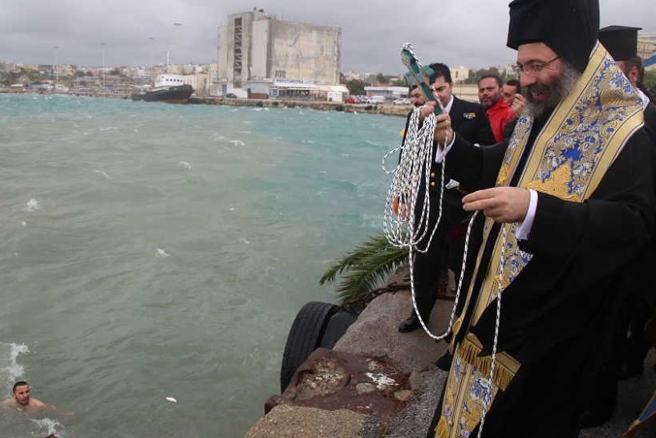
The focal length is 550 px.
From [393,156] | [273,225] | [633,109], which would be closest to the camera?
[633,109]

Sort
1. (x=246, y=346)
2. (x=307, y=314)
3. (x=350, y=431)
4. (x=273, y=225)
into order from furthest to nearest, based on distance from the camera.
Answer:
(x=273, y=225)
(x=246, y=346)
(x=307, y=314)
(x=350, y=431)

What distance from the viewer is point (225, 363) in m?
8.31

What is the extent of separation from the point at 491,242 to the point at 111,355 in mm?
7627

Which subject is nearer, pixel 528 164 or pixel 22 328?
pixel 528 164

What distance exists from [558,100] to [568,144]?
0.18 m

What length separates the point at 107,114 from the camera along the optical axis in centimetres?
6761

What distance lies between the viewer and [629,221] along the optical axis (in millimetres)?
1756

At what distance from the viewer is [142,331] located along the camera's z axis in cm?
916

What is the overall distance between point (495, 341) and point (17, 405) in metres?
7.14

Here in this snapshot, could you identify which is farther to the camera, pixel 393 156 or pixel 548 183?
pixel 393 156

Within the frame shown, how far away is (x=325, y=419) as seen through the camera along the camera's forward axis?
3314 millimetres

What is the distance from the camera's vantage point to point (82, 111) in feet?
239

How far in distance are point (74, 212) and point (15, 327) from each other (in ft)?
26.6

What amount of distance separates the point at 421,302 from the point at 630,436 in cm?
174

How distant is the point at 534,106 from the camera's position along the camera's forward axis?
86.0 inches

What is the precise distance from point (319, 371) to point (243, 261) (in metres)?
9.14

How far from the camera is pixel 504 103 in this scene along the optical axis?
17.8 feet

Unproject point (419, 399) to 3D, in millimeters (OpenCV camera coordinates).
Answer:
(581, 1149, 3579)

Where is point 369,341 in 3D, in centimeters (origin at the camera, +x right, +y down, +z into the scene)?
(33, 97, 444)

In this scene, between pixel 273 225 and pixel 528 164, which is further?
pixel 273 225

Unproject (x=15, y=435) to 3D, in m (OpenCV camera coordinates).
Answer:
(-3.87, 2.68, 6.73)

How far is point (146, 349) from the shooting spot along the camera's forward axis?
340 inches
